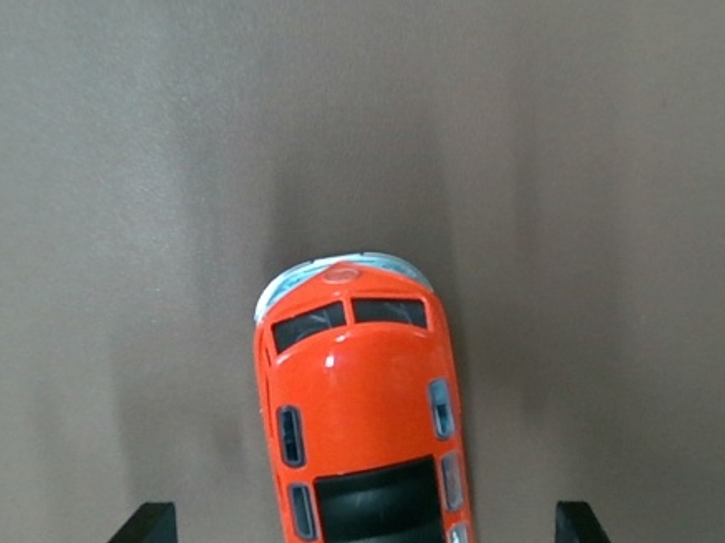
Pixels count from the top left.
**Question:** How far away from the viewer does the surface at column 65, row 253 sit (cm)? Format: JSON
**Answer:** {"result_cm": 18.1}

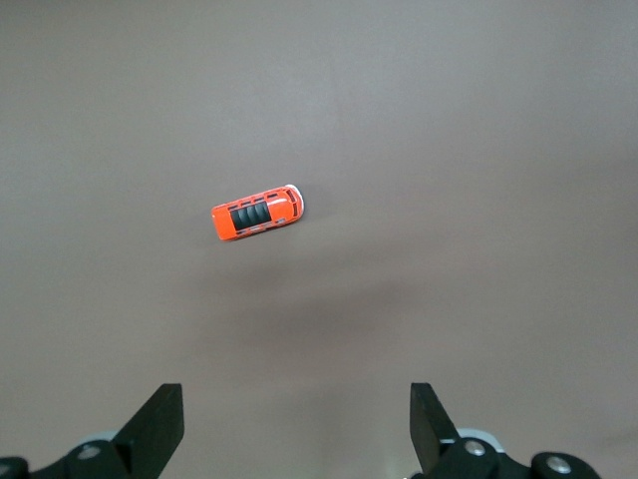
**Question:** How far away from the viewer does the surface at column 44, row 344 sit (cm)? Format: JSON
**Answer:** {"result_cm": 59.9}

